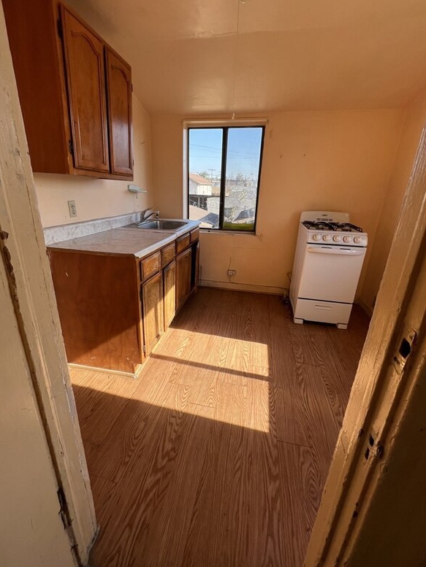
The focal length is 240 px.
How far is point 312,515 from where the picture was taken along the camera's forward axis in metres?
1.07

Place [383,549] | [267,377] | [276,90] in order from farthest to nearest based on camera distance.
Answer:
[276,90] > [267,377] > [383,549]

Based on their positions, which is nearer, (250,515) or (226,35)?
(250,515)

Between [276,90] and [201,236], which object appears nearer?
[276,90]

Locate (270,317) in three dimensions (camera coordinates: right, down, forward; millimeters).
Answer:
(637, 376, 2701)

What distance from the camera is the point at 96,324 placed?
1.67 metres

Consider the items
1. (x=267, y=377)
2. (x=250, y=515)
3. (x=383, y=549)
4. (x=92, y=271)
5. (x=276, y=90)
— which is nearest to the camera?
(x=383, y=549)

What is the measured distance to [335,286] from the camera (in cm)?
241

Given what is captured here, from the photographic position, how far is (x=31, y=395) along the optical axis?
0.56 meters

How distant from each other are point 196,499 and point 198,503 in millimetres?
17

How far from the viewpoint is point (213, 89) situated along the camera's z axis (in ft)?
7.54

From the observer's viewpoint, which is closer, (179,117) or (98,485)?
(98,485)

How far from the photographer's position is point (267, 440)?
1374mm

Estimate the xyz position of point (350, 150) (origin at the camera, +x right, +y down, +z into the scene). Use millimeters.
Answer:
(1492, -1453, 2598)

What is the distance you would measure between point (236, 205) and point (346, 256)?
1.47 metres

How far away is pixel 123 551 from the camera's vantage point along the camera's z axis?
94 cm

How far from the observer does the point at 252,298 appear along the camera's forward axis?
10.3 feet

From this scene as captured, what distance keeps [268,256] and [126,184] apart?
189 centimetres

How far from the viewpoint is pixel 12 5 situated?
1.10 metres

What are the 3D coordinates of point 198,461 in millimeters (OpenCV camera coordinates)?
(-76, 901, 1249)

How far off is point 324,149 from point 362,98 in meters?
0.51

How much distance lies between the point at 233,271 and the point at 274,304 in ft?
2.25

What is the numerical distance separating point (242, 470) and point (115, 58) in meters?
2.65
